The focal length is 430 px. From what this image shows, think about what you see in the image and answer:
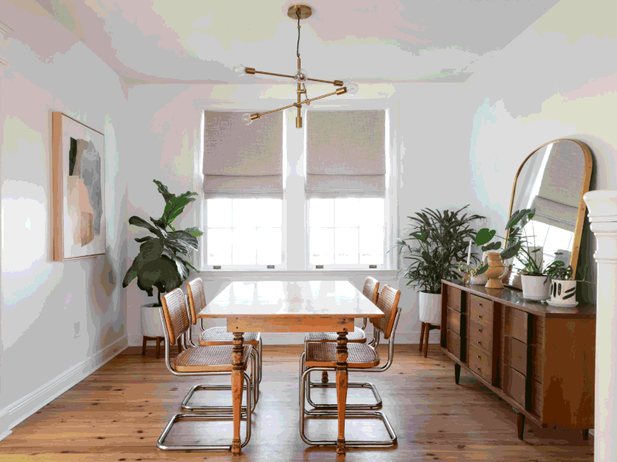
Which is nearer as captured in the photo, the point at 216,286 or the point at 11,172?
the point at 11,172

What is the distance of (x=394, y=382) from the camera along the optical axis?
12.4ft

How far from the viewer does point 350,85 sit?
278cm

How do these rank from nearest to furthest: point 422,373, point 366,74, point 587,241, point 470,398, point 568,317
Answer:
point 568,317 → point 587,241 → point 470,398 → point 422,373 → point 366,74

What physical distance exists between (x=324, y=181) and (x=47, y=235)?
2.94 m

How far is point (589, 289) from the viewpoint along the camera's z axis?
283 centimetres

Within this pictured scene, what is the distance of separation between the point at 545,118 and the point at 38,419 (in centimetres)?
445

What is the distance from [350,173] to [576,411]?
11.0 ft

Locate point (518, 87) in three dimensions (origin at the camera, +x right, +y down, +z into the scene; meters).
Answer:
(1.90, -1.30, 3.92)

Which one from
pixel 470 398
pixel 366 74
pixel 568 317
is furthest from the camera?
pixel 366 74

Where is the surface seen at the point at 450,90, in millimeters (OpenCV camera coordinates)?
(1682, -1671, 5122)

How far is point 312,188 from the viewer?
5.11 metres

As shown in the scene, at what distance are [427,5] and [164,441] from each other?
362 centimetres

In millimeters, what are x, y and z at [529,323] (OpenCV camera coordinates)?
(1321, 555, 2590)

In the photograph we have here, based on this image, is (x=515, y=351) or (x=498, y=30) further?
(x=498, y=30)

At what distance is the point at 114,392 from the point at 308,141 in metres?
3.31

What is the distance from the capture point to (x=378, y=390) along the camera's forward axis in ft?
11.8

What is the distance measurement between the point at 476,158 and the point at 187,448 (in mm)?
4067

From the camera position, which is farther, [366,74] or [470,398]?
[366,74]

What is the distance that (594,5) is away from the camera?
2.92m

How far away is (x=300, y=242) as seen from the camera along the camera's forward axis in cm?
511

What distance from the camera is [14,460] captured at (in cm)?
246

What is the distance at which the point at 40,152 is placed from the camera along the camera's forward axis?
322cm
